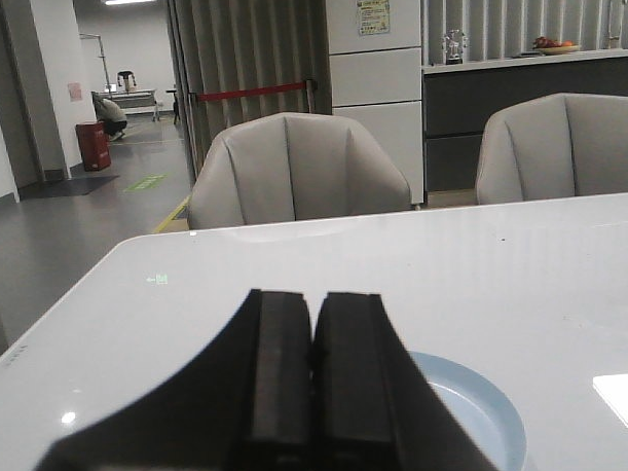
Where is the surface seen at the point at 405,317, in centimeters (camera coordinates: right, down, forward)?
(10.1, 9.0, 55.9)

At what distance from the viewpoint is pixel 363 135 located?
1.166 metres

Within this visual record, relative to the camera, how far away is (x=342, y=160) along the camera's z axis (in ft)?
3.807

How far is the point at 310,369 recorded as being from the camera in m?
0.090

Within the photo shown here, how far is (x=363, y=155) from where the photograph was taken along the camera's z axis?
3.727ft

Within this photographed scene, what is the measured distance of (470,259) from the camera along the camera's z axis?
70.2 cm

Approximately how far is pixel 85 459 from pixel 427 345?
18.40 inches

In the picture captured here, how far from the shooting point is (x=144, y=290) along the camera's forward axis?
69.5cm

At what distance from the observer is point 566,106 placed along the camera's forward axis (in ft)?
3.612

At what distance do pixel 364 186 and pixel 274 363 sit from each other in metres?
1.053

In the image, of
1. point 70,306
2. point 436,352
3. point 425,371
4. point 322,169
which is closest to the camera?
point 425,371

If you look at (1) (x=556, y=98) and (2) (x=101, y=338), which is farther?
(1) (x=556, y=98)

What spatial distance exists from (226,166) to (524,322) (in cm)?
77.1

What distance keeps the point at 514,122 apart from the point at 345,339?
3.643 ft

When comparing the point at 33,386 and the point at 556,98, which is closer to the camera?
the point at 33,386

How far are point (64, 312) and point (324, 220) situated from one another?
459 mm

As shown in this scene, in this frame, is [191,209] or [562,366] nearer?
[562,366]

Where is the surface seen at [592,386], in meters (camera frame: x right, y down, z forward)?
(0.228, 0.123, 0.421)

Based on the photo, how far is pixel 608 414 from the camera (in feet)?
1.267

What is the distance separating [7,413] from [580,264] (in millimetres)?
656

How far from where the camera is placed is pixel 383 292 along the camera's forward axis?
62.4 centimetres

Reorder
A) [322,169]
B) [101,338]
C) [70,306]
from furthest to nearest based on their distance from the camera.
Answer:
[322,169]
[70,306]
[101,338]

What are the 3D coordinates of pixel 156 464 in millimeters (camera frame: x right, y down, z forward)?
(-19, 27, 62)
